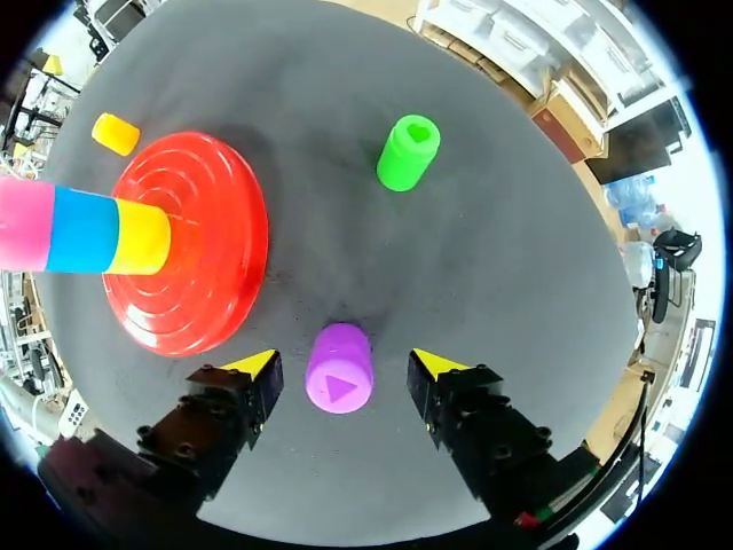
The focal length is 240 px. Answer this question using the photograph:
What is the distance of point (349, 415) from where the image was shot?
15.4cm

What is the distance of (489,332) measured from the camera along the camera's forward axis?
0.502 ft

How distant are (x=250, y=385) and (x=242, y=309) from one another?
0.260 feet

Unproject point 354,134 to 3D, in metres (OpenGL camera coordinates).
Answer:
(0.001, 0.091, -0.148)

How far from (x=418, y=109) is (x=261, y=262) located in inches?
6.13

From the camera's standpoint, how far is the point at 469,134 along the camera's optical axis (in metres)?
0.148

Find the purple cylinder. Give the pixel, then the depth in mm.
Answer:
(338,367), 99 mm

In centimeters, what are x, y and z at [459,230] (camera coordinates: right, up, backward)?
(7.1, 2.5, -15.0)

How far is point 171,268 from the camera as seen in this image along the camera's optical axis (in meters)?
0.125

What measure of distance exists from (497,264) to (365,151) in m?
0.120

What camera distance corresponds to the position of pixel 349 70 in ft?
0.476

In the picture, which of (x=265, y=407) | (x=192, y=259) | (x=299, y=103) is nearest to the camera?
(x=265, y=407)

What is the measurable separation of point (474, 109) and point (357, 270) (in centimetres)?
16.1

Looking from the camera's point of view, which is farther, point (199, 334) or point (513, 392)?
point (513, 392)

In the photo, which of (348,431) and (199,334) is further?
(348,431)

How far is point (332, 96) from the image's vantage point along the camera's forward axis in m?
0.146

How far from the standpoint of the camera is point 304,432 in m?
0.155

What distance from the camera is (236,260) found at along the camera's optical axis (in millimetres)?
129
